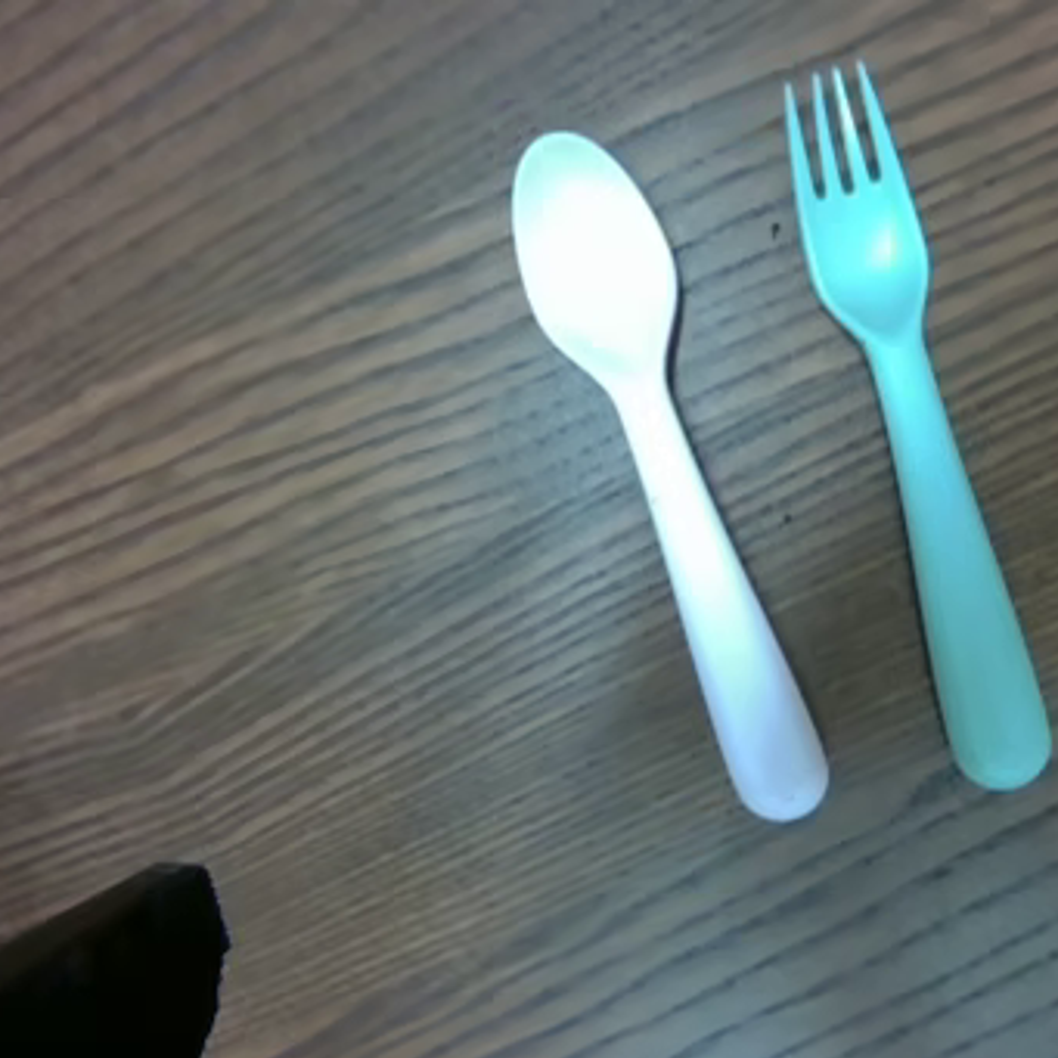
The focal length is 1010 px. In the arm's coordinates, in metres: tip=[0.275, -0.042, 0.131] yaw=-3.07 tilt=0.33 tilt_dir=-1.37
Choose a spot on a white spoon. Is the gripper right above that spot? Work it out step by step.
White spoon: at (600, 268)
Where the gripper would land: (711, 648)
Offset right in the image: about -0.025 m
Offset up in the image: about 0.084 m
Image right, in the arm's axes = (cos(yaw), sin(yaw)) = (cos(-3.07), sin(-3.07)) = (-0.997, -0.072)
Image up, in the arm's axes = (-sin(yaw), cos(yaw)) = (0.072, -0.997)
Move = offset right * image right + offset up * image up = -0.025 * (-0.997, -0.072) + 0.084 * (0.072, -0.997) = (0.031, -0.082) m
New position = tip + move = (0.275, -0.042) + (0.031, -0.082) = (0.306, -0.124) m
Length of the move = sqrt(0.031^2 + (-0.082)^2) = 0.088 m
Lined up (within 0.02 m)? 0.088 >= 0.02, so no
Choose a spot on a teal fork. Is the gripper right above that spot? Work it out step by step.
Teal fork: at (860, 221)
Where the gripper would land: (711, 648)
Offset right in the image: about 0.031 m
Offset up in the image: about 0.094 m
Image right, in the arm's axes = (cos(yaw), sin(yaw)) = (cos(-3.07), sin(-3.07)) = (-0.997, -0.072)
Image up, in the arm's axes = (-sin(yaw), cos(yaw)) = (0.072, -0.997)
Move = offset right * image right + offset up * image up = 0.031 * (-0.997, -0.072) + 0.094 * (0.072, -0.997) = (-0.024, -0.096) m
New position = tip + move = (0.275, -0.042) + (-0.024, -0.096) = (0.251, -0.138) m
Length of the move = sqrt((-0.024)^2 + (-0.096)^2) = 0.099 m
Lined up (within 0.02 m)? 0.099 >= 0.02, so no
